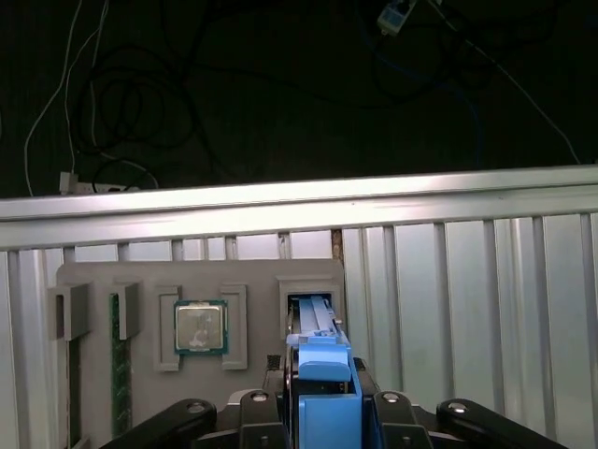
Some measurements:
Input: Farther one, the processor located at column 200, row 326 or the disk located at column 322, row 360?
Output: The processor.
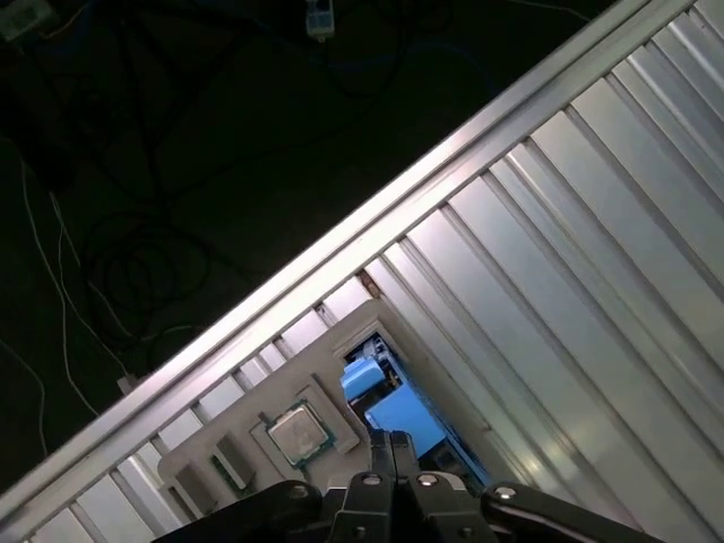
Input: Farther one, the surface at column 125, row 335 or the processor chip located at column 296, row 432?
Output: The surface at column 125, row 335.
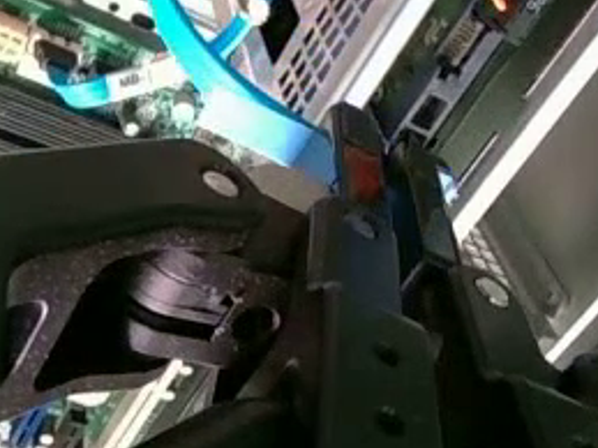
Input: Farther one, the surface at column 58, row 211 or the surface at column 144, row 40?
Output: The surface at column 144, row 40.
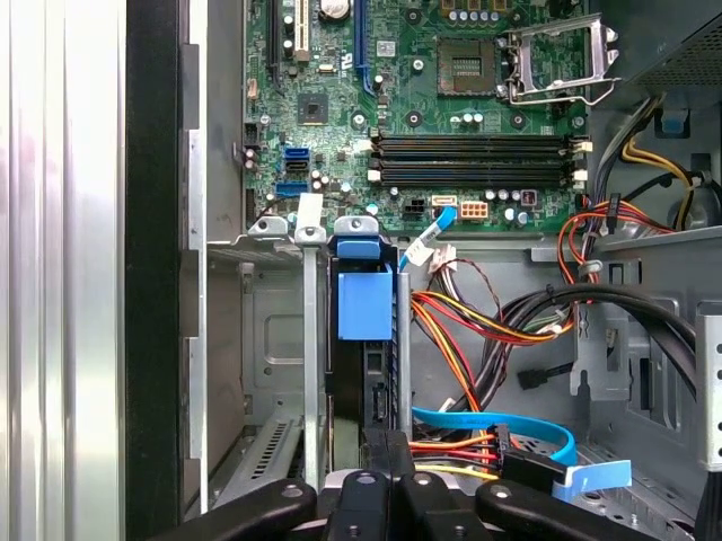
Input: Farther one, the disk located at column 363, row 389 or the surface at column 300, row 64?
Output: The surface at column 300, row 64.
